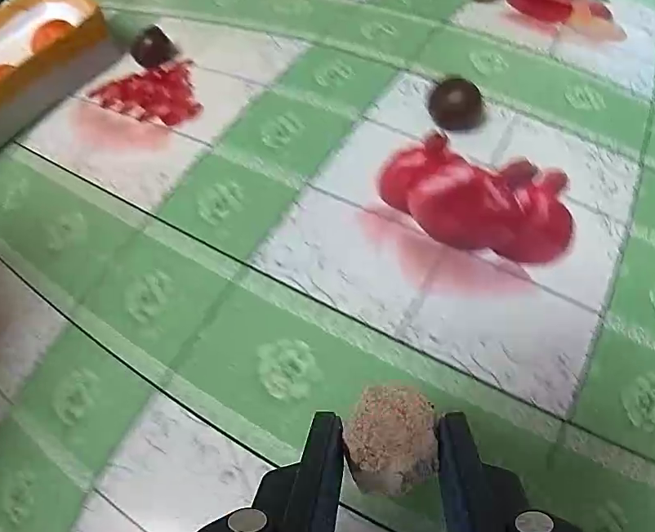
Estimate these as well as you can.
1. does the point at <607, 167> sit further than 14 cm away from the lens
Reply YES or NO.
YES.
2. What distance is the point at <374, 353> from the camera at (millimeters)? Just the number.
176
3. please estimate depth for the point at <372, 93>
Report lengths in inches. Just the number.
9.9
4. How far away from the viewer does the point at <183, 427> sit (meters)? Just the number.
0.168
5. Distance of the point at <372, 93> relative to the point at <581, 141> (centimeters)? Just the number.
11.0
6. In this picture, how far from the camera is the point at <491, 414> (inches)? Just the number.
6.3
